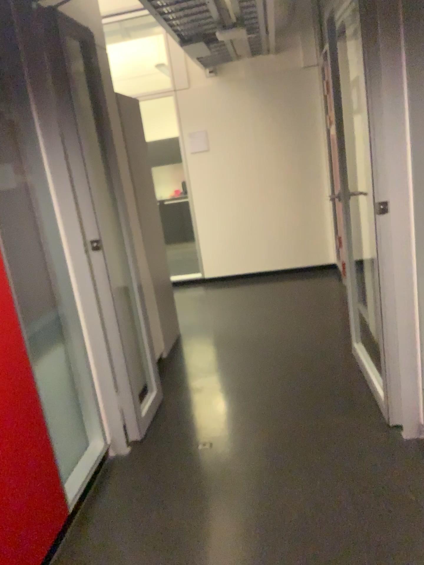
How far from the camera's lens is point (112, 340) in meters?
2.35

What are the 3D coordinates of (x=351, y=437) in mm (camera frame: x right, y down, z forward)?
(664, 762, 2250)

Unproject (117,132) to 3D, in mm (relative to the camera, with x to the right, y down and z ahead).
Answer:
(-567, -870, 2867)

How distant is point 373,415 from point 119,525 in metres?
1.32

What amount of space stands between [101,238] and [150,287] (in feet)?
3.36

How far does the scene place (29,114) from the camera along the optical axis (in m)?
2.00

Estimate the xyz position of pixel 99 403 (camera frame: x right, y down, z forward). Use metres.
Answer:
(-0.55, 0.63, 2.35)

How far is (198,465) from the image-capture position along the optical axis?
220 centimetres

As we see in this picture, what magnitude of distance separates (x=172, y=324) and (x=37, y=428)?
199cm

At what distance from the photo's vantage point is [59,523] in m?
1.86

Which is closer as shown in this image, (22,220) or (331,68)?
(22,220)

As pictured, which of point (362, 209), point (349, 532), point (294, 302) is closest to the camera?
point (349, 532)

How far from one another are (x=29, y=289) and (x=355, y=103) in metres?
2.11

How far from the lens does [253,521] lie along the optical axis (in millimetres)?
1826

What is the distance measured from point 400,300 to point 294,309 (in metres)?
2.15

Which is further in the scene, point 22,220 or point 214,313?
point 214,313

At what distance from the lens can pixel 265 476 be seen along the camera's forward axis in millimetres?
2062

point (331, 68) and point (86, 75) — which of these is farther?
point (331, 68)

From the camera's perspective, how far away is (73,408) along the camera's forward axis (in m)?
2.25

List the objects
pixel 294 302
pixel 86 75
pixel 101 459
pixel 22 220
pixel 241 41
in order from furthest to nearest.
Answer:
1. pixel 294 302
2. pixel 241 41
3. pixel 86 75
4. pixel 101 459
5. pixel 22 220

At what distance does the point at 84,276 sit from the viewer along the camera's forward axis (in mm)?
2215

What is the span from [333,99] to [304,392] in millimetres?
1740

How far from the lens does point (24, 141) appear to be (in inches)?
78.6
